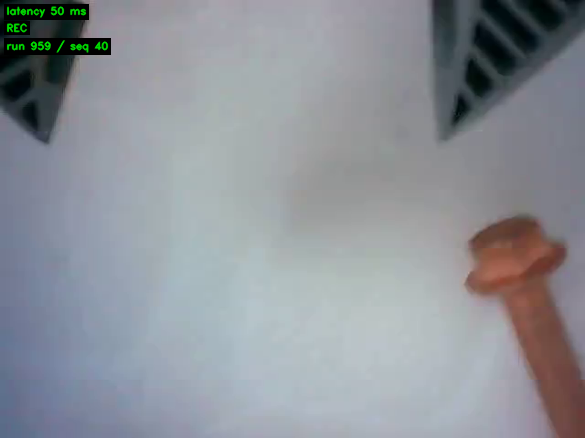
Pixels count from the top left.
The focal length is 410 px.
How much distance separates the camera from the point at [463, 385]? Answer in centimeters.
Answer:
In this image, the depth of the point at [463, 385] is roughly 16.6 cm.
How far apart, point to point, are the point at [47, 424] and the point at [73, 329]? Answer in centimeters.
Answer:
The point at [73, 329] lies at a distance from the point at [47, 424] of about 4.0 cm.
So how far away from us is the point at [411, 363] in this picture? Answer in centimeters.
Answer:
From where the picture was taken, the point at [411, 363] is about 16.8 cm away.
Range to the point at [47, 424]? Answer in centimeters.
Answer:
The point at [47, 424] has a depth from the camera of 17.3 cm.
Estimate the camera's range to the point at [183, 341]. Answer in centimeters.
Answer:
In this image, the depth of the point at [183, 341] is roughly 17.3 cm.
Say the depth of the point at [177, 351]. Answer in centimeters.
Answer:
Judging by eye, the point at [177, 351] is 17.3 cm from the camera.
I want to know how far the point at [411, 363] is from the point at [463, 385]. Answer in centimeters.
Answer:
The 3D distance between the point at [411, 363] and the point at [463, 385] comes to 2.2 cm.
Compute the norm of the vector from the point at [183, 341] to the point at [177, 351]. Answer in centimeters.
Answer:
From the point at [183, 341] to the point at [177, 351] it is 0.5 cm.
